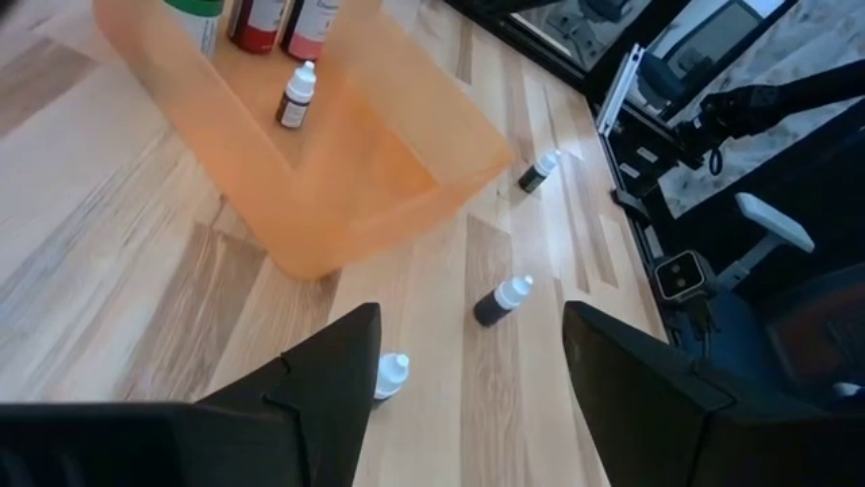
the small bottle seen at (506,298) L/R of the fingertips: right
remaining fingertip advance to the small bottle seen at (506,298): 16 cm
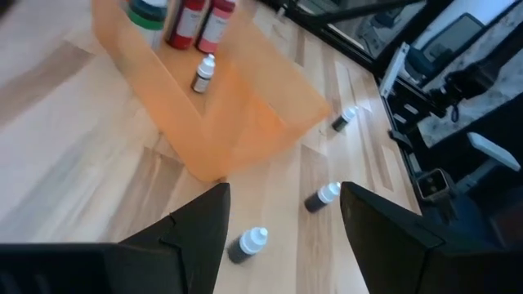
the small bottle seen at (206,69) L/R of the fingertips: left
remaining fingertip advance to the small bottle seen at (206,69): 23 cm
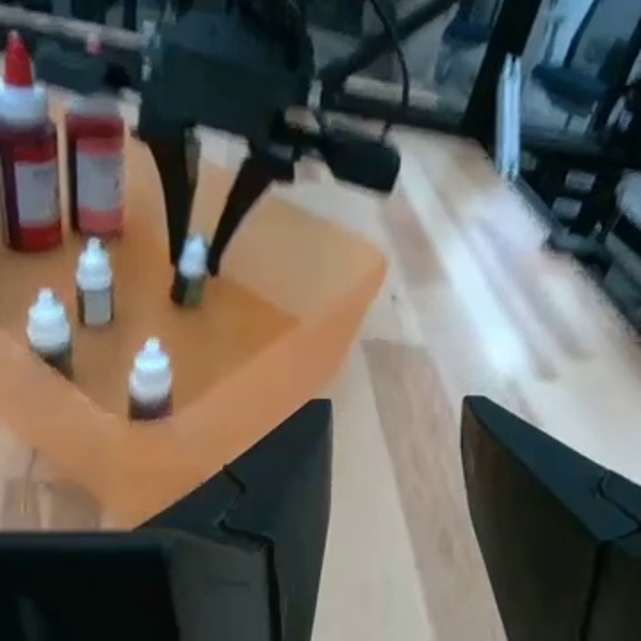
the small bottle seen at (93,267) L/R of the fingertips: left
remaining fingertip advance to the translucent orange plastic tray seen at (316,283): 26 cm
